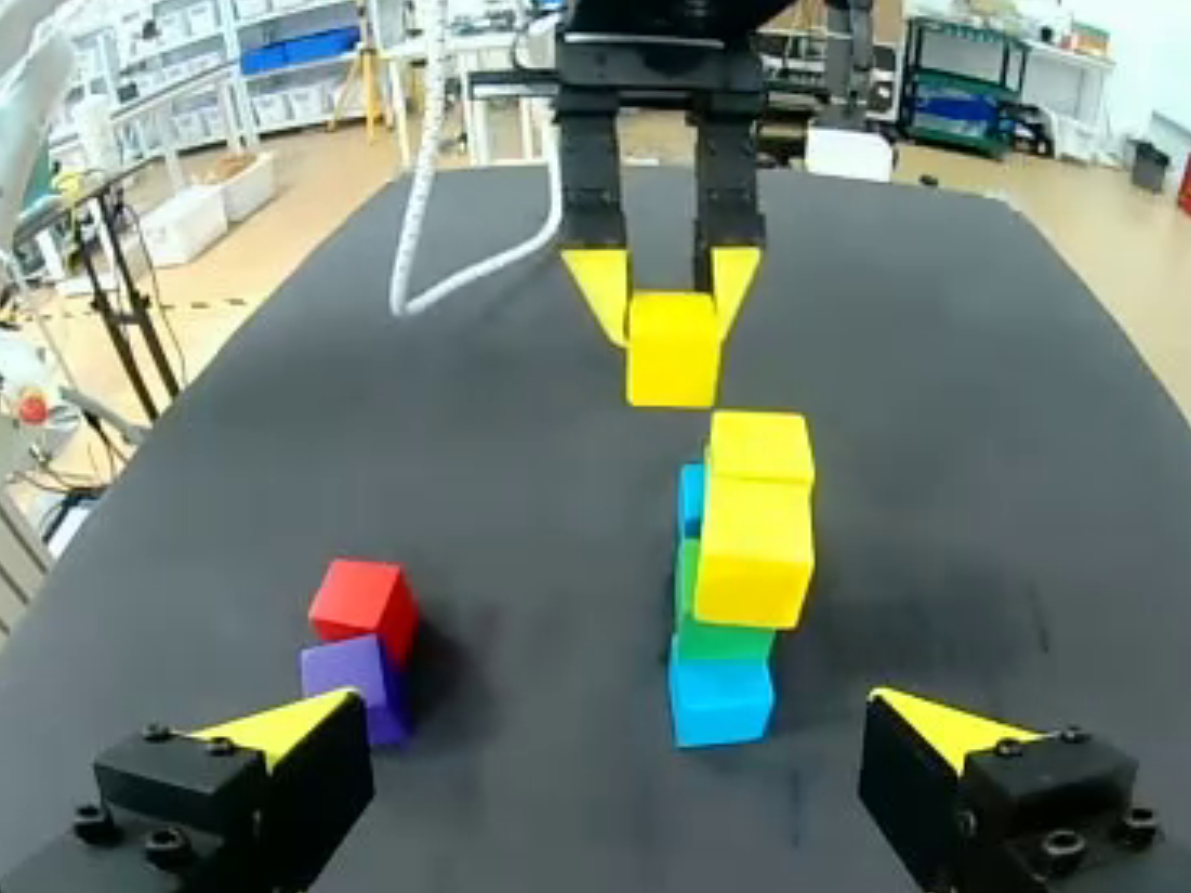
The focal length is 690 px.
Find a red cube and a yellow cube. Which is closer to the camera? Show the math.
Red cube: at (365, 599), depth ≈ 23.6 cm
Yellow cube: at (754, 534), depth ≈ 18.1 cm
Compare the depths: 18.1 < 23.6
Closer to the camera: yellow cube
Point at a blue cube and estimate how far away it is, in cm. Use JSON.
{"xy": [718, 696], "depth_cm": 20.9}
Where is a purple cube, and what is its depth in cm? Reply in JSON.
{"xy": [348, 664], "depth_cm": 21.4}
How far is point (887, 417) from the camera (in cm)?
35.9
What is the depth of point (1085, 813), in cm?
6.0
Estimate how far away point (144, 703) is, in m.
0.224
